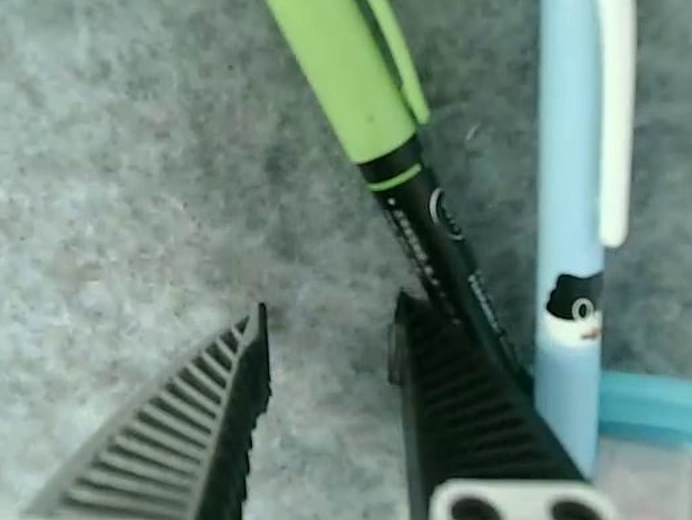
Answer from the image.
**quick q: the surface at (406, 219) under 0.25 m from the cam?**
yes

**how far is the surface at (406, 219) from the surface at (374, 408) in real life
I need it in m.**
Roughly 0.050 m.

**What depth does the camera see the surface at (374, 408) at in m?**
Around 0.138 m.

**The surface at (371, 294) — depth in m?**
The surface at (371, 294) sits about 0.126 m away.

